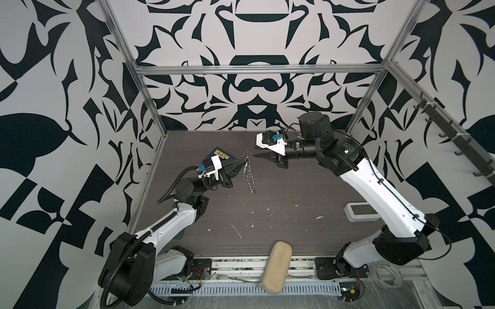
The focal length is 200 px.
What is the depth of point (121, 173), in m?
0.871
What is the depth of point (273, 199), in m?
0.946
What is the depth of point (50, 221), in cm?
55.4
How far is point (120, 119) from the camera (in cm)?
86.7
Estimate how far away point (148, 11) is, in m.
0.773
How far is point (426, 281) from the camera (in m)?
0.736
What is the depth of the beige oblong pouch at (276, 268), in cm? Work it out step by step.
Edges: (265, 265), (288, 270)
Physical span ≈ 8.7 cm
Span in pixels = √((288 − 265)² + (270 − 265)²) = 24 px
Distance from the camera = focal length × physical span / span in pixels = 200 × 8.7 / 24 = 72.5 cm
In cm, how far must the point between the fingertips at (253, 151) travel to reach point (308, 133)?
18.6
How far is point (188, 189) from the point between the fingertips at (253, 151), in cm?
21.9
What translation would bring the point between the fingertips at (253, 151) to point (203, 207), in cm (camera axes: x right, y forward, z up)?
-16.0, 2.3, -17.7
